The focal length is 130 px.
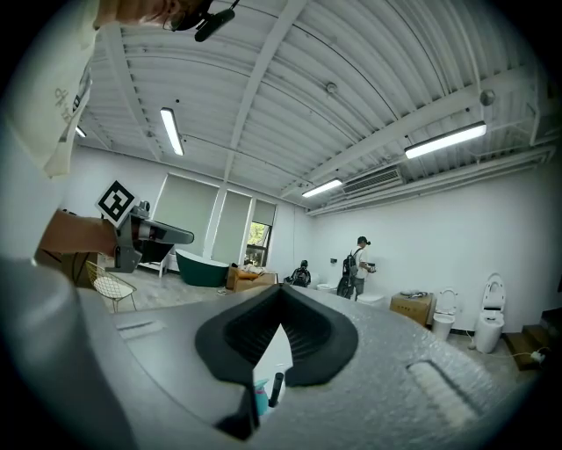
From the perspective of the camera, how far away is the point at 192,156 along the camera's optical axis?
2.636 meters

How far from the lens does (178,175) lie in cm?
299.8

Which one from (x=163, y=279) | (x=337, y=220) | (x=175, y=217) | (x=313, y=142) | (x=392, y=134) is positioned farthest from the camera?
(x=337, y=220)

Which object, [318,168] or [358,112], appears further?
[318,168]

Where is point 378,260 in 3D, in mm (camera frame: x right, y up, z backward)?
(2075, -760, -2390)

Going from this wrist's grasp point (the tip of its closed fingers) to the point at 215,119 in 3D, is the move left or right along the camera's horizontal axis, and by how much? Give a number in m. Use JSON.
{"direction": "left", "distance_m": 0.975}

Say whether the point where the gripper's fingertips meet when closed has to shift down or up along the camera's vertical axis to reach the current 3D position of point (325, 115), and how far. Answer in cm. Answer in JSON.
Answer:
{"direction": "up", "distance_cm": 143.2}

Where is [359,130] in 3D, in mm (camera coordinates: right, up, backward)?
(1079, 1283, -1439)

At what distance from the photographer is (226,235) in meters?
3.455

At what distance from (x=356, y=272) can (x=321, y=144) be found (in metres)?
2.298

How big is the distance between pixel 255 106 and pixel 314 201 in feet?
10.239

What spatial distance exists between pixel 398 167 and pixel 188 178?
474.0 cm

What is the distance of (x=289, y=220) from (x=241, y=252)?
1.760 m

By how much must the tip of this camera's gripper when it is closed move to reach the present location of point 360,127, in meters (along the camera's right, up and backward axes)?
(1.078, 1.348, -1.290)

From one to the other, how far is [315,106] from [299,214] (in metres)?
3.304

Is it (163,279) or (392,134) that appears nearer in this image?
(392,134)

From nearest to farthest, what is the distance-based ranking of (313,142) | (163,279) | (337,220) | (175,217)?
1. (313,142)
2. (163,279)
3. (175,217)
4. (337,220)

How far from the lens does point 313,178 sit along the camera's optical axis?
2559 mm

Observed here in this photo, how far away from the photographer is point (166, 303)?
1.449 metres

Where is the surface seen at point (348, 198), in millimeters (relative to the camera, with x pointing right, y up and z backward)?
(1639, 638, -2993)

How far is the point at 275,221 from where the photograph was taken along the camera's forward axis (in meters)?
4.022

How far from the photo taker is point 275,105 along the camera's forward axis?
1.349 m

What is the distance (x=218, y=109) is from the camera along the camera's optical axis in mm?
1423

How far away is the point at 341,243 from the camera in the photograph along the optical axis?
11.059ft

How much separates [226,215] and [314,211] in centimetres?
259.8

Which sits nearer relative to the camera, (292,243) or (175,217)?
(175,217)

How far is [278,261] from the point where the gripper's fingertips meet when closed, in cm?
398.9
